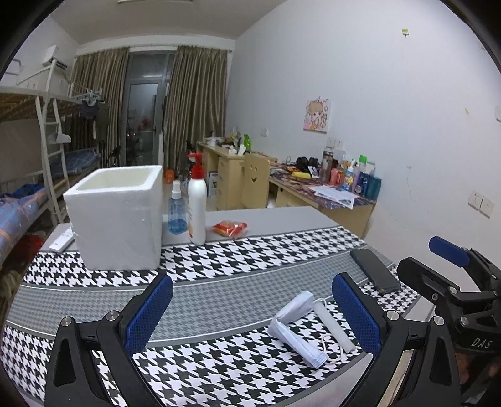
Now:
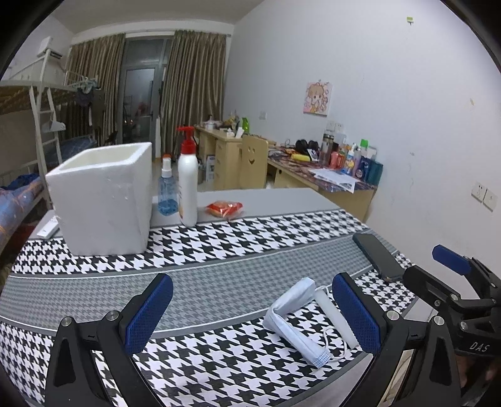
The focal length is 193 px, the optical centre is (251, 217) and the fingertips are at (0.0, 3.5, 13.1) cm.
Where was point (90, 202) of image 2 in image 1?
[108, 222]
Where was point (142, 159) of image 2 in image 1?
[155, 184]
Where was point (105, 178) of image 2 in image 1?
[123, 201]
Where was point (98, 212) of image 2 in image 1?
[115, 231]
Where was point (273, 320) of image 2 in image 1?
[277, 327]
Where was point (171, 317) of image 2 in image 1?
[185, 327]
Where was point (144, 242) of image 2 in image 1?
[157, 259]
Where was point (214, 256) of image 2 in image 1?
[222, 272]
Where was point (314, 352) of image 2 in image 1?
[313, 355]
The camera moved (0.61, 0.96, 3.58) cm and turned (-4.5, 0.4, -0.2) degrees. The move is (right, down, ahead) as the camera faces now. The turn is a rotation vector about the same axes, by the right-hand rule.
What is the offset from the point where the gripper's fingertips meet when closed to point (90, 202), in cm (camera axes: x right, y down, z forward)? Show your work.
In image 1: (108, 222)
Lens distortion: too large to triangulate
Estimated depth ≈ 21.4 cm
Right of the camera ≈ -24.2 cm
Down from the camera ≈ -2.3 cm
From the fingertips = (right, down, depth) - fingertips = (-24.2, -2.3, 21.4) - (0.0, 3.5, 13.1) = (-24.2, -5.8, 8.3) cm
Between the fingers? no
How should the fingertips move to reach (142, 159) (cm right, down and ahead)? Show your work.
In image 1: (155, 184)
Lens distortion: too large to triangulate
Estimated depth ≈ 27.0 cm
Right of the camera ≈ -18.1 cm
Down from the camera ≈ -9.5 cm
From the fingertips = (right, down, depth) - fingertips = (-18.1, -9.5, 27.0) - (0.0, 3.5, 13.1) = (-18.1, -13.0, 13.9) cm
Between the fingers? no
